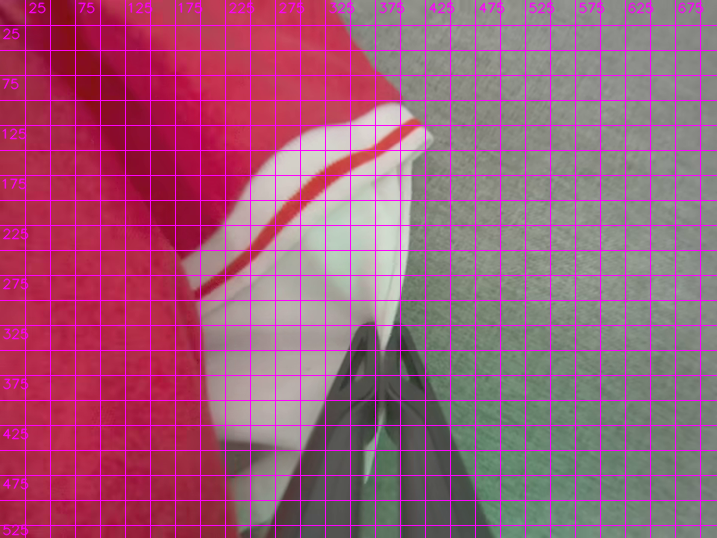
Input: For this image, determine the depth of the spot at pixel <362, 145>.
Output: around 97 mm
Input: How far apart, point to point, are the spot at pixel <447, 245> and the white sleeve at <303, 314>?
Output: around 46 mm
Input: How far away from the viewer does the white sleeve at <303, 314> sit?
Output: around 95 mm
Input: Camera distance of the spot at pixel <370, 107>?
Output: around 101 mm
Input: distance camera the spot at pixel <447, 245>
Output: around 108 mm
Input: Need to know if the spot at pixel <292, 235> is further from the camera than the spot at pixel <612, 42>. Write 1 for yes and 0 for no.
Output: 0
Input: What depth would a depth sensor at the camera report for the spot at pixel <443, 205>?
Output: around 110 mm
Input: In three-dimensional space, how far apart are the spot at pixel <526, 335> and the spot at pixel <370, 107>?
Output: around 77 mm
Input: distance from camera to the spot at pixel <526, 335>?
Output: around 102 mm
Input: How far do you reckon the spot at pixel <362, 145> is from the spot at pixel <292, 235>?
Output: around 30 mm
